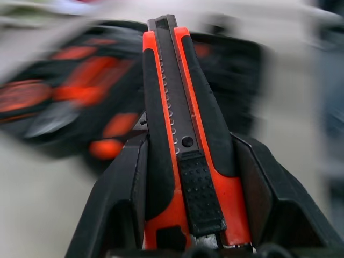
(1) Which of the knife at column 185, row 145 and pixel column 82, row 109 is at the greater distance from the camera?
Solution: Of the knife at column 185, row 145 and pixel column 82, row 109, the camera is farther from pixel column 82, row 109.
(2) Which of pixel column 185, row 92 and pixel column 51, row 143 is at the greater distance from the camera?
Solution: Of pixel column 185, row 92 and pixel column 51, row 143, the camera is farther from pixel column 51, row 143.
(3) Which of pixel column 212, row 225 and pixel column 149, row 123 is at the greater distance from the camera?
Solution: Of pixel column 212, row 225 and pixel column 149, row 123, the camera is farther from pixel column 149, row 123.
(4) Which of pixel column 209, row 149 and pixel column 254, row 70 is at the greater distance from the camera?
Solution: Of pixel column 209, row 149 and pixel column 254, row 70, the camera is farther from pixel column 254, row 70.
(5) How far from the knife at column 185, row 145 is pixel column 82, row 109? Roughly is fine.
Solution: The 3D distance between pixel column 82, row 109 and the knife at column 185, row 145 comes to 15cm.
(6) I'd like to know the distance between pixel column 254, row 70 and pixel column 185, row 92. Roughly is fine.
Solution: In the real scene, pixel column 254, row 70 and pixel column 185, row 92 are separated by 18cm, point to point.
